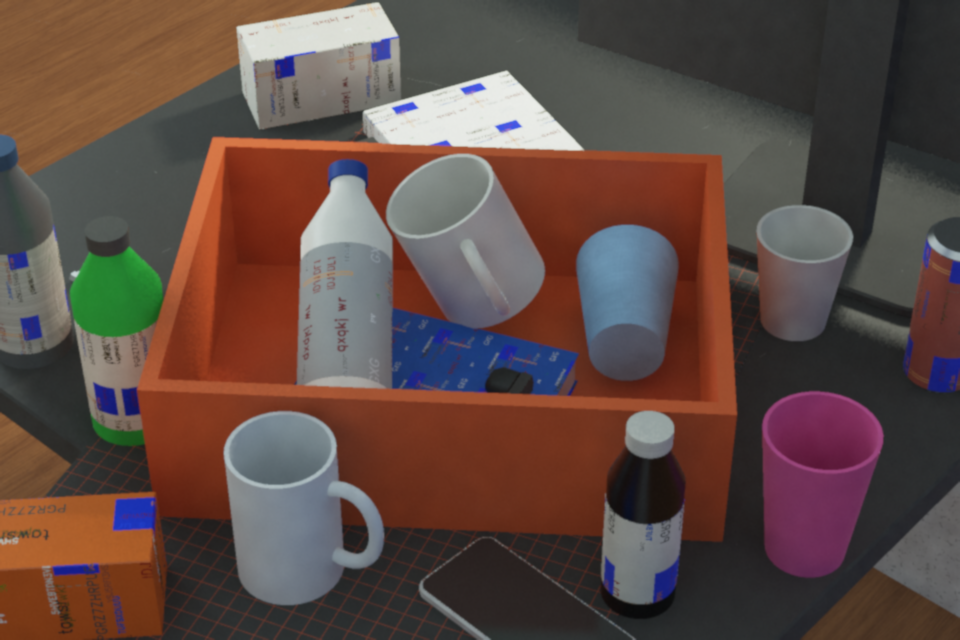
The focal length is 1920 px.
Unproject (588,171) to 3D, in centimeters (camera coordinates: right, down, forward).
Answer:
(8.5, -11.6, 149.9)

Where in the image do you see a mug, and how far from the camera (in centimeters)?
[472,252], 139.3 centimeters

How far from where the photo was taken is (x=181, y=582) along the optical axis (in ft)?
4.307

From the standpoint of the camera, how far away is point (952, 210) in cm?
162.4

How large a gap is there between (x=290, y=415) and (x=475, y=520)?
0.158 metres

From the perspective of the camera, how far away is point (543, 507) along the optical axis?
4.367ft

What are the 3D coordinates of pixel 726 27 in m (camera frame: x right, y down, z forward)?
(0.201, -0.239, 1.567)

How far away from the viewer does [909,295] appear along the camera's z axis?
5.040 ft

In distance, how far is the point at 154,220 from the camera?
5.358 feet

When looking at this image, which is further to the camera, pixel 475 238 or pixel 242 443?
pixel 475 238

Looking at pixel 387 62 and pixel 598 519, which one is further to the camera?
pixel 387 62

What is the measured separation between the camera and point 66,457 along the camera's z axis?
1442mm

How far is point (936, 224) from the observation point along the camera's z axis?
4.608 feet

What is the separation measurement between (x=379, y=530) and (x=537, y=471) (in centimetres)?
12.2

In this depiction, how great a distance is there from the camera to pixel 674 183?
1501mm

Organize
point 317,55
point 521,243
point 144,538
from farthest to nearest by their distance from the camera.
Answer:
point 317,55 → point 521,243 → point 144,538

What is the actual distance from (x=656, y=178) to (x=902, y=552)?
89.9cm

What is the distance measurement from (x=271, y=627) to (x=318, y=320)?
221mm
